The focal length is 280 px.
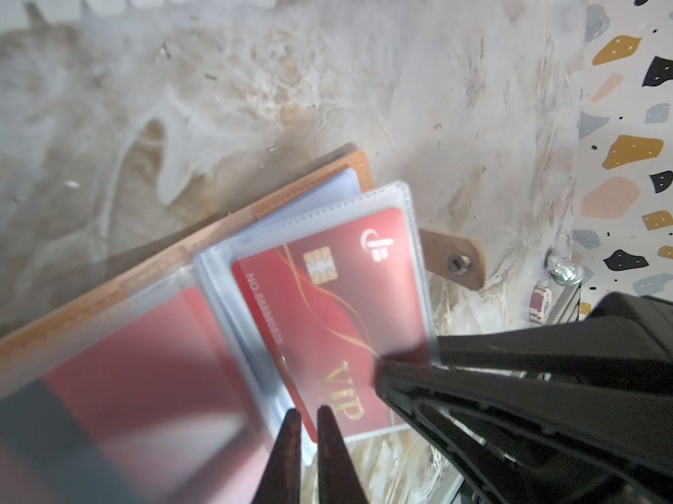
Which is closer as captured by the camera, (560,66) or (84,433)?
(84,433)

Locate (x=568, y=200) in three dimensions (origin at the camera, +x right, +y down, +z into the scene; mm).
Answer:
(294, -61, 396)

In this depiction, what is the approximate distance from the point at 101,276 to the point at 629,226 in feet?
2.013

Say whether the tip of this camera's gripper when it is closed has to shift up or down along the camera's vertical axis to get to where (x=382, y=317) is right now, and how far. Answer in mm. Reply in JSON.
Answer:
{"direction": "up", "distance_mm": 33}

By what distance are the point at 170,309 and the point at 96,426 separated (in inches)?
1.25

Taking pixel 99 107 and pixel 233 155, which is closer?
pixel 99 107

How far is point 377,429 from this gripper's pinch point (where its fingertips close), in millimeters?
31

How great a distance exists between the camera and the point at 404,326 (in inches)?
3.81

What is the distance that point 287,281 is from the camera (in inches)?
3.33

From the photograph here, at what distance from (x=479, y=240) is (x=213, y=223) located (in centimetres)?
19.6

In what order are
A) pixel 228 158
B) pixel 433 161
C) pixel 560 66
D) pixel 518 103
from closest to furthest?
pixel 228 158 < pixel 433 161 < pixel 518 103 < pixel 560 66

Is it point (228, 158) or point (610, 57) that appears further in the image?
point (610, 57)

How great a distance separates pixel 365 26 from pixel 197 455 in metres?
0.160

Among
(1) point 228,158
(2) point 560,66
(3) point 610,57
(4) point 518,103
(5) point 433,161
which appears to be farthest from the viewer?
(3) point 610,57

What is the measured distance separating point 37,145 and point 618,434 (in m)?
0.148

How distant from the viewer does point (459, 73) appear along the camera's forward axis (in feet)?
0.580

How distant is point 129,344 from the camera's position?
6.9cm

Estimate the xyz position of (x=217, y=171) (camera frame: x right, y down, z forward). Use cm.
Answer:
(-3.6, -2.3, 8.4)

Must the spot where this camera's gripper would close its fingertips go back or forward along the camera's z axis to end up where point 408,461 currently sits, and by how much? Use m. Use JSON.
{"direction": "forward", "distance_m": 0.088}

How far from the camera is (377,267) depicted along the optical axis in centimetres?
8.7

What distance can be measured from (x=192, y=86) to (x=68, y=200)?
0.138 ft

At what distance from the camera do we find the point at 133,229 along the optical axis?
69mm

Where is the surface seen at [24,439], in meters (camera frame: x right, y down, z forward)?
(-0.070, 0.039, 0.056)

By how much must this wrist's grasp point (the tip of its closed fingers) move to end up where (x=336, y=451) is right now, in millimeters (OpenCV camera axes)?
(9, -6, -22)

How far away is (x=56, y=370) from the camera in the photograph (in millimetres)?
60

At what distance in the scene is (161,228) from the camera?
0.242ft

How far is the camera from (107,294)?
0.066 metres
